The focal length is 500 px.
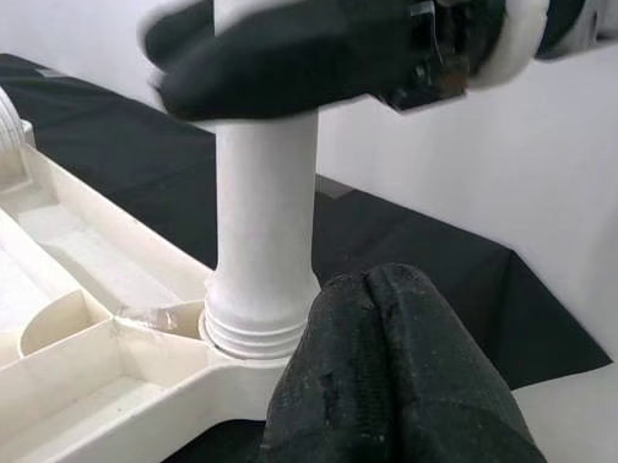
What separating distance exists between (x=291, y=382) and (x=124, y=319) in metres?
0.180

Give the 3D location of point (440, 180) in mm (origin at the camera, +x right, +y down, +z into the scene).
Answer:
(108, -41, 402)

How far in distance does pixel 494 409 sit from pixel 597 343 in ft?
1.216

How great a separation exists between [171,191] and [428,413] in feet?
1.308

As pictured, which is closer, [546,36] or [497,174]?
[546,36]

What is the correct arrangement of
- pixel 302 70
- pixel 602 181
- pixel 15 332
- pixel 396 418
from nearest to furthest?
pixel 396 418 < pixel 302 70 < pixel 15 332 < pixel 602 181

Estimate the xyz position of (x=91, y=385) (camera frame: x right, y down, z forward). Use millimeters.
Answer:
(-98, 69, 227)

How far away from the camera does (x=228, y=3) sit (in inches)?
6.01

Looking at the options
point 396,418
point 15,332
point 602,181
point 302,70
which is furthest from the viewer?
point 602,181

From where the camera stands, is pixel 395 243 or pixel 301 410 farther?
pixel 395 243

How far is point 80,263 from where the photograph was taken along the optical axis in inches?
12.78

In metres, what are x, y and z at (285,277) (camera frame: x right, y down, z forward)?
(-0.010, 0.019, 0.211)

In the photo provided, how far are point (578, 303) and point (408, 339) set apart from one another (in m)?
0.355

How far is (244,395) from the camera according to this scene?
8.71 inches

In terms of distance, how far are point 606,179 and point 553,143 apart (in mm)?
42

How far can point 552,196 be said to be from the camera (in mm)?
350

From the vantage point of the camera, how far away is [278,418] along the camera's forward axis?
0.065 metres

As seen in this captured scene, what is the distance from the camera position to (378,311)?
77mm

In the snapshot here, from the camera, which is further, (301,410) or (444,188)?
(444,188)

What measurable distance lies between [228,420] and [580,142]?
11.04 inches

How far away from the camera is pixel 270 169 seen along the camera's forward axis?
0.185m

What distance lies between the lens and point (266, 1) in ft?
0.487

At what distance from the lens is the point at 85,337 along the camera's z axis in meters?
0.218
